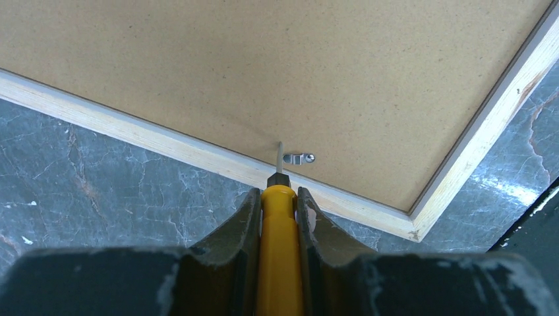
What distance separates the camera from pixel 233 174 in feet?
0.655

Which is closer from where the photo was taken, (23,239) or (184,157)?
(184,157)

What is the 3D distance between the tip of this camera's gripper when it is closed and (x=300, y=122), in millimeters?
61

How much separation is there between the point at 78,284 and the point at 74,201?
263mm

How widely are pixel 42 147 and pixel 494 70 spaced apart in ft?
1.062

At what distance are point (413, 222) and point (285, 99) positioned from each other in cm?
13.0

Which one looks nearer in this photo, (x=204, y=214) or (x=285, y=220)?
(x=285, y=220)

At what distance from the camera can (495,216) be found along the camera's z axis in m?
0.226

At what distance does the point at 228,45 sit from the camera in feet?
0.565

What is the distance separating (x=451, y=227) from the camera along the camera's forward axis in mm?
233

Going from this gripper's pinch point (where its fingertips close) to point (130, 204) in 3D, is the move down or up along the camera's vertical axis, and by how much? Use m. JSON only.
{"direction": "down", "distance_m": 0.020}

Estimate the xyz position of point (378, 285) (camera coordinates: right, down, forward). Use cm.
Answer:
(1.1, 1.4, 3.2)

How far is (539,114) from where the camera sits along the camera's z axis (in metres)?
0.190

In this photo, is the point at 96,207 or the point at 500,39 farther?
the point at 96,207

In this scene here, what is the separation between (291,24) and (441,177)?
14.1 centimetres

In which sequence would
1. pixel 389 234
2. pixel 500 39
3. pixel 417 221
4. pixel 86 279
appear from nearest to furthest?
pixel 86 279 → pixel 500 39 → pixel 417 221 → pixel 389 234

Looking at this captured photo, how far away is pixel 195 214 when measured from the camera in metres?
0.241

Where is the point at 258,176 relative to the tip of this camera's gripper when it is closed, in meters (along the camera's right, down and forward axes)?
(-0.016, -0.006, 0.050)

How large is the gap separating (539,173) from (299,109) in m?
0.184

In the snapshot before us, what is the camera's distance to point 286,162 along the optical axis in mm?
203

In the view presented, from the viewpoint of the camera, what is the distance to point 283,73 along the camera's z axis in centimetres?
17.8

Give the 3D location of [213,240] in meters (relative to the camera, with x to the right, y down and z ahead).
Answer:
(-0.020, 0.023, 0.080)

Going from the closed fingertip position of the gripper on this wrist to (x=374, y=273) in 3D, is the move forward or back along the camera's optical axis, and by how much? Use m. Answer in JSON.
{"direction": "back", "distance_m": 0.117}

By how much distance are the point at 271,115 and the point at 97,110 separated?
0.382 feet

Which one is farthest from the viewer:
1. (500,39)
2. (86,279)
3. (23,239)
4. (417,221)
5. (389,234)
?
(23,239)

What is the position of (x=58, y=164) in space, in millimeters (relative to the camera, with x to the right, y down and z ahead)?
(-182, 5, 228)

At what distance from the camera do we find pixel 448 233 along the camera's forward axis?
0.773ft
